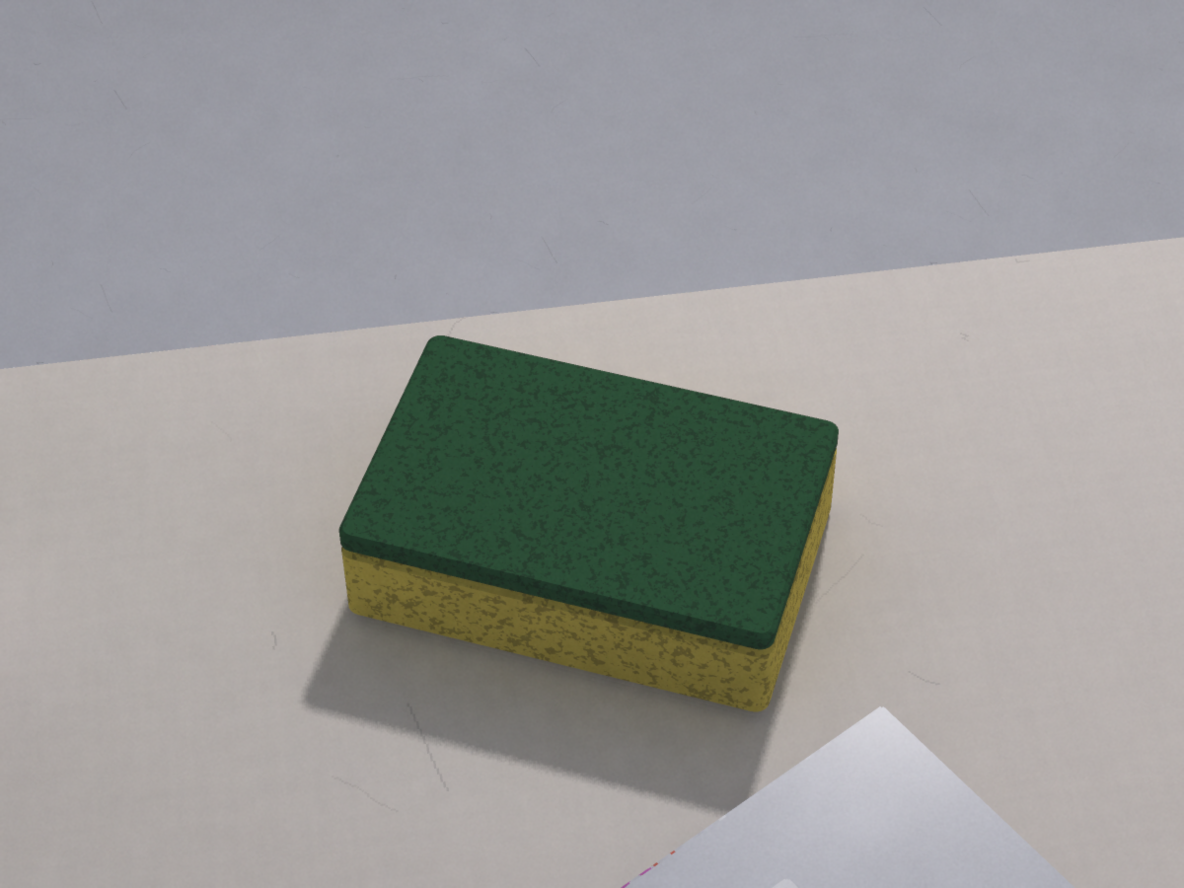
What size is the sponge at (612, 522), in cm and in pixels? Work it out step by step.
Physical span ≈ 10.8 cm
Edges: (370, 463), (810, 571)
Span in pixels = √((810 − 370)² + (571 − 463)²) = 453 px
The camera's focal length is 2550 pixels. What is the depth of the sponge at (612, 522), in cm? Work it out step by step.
Depth = focal length × physical span / span in pixels = 2550 × 10.8 / 453 = 60.8 cm
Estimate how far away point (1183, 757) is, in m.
0.589
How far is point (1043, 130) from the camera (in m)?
1.716
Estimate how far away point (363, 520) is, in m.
0.596
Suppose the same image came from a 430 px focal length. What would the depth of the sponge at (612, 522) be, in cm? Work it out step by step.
Depth = focal length × physical span / span in pixels = 430 × 10.8 / 453 = 10.3 cm
